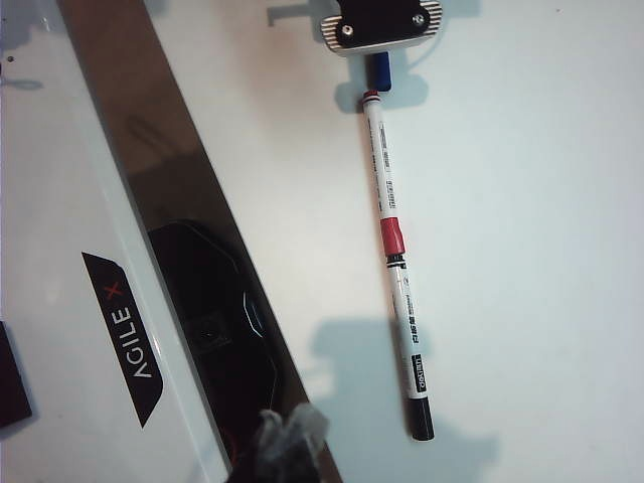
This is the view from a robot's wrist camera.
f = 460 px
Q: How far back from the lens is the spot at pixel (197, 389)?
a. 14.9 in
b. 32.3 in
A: a
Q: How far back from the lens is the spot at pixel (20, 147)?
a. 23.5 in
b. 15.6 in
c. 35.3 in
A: b
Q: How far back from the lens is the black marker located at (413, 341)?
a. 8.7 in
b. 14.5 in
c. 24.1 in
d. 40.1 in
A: b
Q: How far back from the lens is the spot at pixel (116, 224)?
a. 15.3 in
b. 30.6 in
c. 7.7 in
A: a
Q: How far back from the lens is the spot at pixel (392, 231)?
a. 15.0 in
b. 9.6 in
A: a
